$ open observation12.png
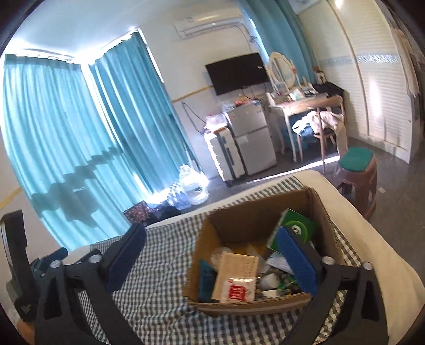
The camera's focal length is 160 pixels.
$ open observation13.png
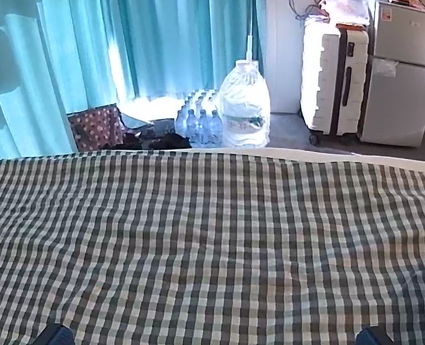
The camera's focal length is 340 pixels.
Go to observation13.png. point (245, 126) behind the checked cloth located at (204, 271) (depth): 1.269 meters.
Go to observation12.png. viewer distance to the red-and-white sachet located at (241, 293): 0.251 meters.
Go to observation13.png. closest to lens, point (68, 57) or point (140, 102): Point (68, 57).
